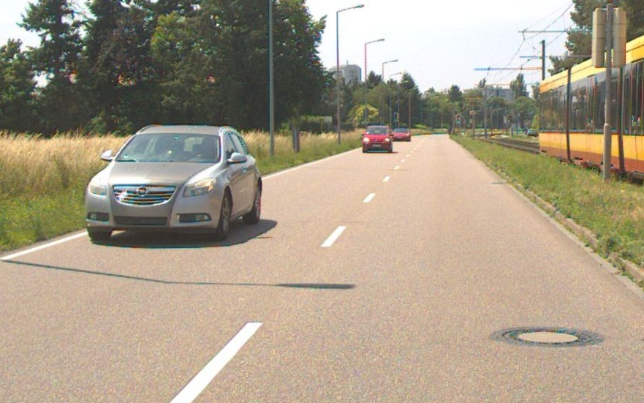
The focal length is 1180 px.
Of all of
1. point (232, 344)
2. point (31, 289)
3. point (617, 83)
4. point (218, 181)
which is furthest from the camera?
point (617, 83)

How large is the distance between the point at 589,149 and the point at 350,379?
2726 cm

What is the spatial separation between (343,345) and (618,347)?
199 centimetres

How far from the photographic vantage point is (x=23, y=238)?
15.8 metres

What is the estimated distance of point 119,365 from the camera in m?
8.01

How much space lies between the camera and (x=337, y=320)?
31.9 feet

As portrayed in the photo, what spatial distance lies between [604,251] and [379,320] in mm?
5728

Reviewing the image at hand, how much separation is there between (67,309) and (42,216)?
8.45m

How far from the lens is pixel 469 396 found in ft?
22.6

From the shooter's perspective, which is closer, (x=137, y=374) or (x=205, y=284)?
(x=137, y=374)

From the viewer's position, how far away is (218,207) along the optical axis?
16399 millimetres

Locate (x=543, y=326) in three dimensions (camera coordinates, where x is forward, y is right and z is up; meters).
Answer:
(9.27, 1.75, -0.95)

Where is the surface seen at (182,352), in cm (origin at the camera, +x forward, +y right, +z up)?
(848, -96, -99)

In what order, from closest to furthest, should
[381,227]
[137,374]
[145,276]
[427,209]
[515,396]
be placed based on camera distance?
[515,396]
[137,374]
[145,276]
[381,227]
[427,209]

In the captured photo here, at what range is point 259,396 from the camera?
7015mm

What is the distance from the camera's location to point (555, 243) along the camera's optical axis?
1582cm

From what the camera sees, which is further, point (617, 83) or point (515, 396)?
point (617, 83)

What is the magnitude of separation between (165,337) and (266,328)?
0.87 meters

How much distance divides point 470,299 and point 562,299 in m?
0.88

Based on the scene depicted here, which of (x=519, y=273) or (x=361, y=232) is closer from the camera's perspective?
(x=519, y=273)

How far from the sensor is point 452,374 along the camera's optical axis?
7.61 meters

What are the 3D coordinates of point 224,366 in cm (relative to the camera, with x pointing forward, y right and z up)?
(799, -63, -103)

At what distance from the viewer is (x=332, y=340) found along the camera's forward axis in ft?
29.0
